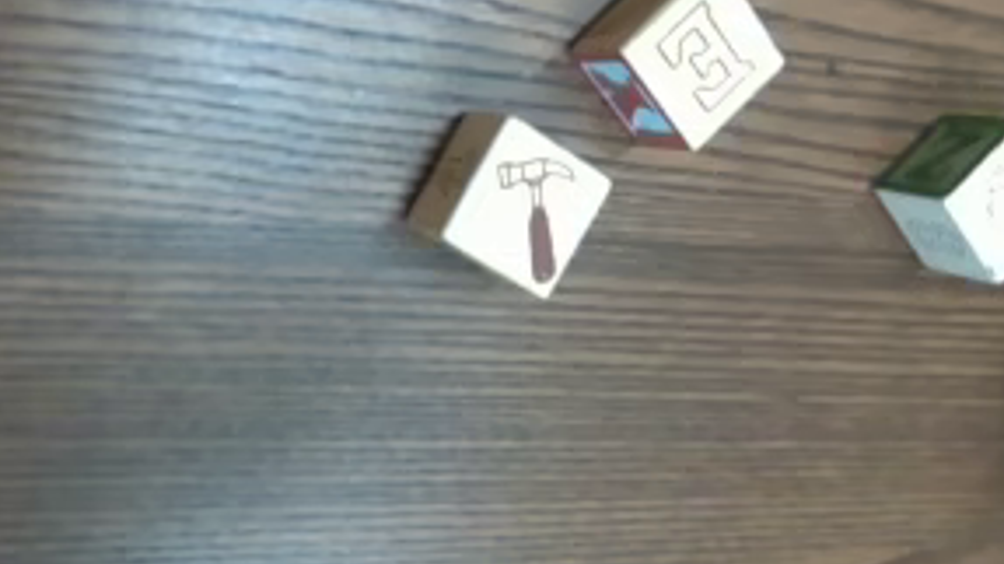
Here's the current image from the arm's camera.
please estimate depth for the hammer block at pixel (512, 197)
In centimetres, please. 24.5
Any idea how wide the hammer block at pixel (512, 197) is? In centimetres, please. 3.6
